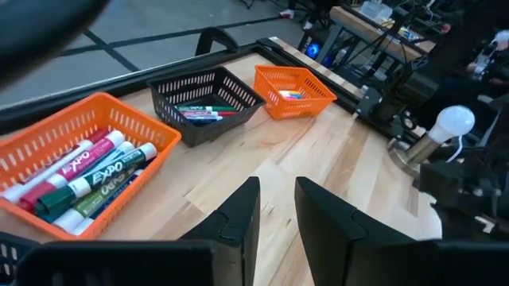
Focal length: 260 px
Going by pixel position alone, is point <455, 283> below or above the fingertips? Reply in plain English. Point <455, 283> appears below the fingertips in the picture.
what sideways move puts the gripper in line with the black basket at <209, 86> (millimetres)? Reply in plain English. The sideways correction needed to align the end effector with the black basket at <209, 86> is 95mm left.
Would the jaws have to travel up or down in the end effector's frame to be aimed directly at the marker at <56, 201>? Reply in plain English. For pointing at the marker at <56, 201>, the required vertical shift in the gripper frame is down.
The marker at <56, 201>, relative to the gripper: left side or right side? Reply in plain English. In this image, the marker at <56, 201> sits on the gripper's left.
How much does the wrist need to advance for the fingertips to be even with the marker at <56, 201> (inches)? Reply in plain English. Counting only the direction the gripper points, the marker at <56, 201> is ahead of the jaw tips by 3.7in.
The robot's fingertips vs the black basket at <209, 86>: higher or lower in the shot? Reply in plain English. The robot's fingertips are lower in the shot.
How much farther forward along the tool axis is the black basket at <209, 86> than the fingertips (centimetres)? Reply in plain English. Along the gripper's pointing direction, the black basket at <209, 86> lies ahead of the fingertips by 36.9cm.
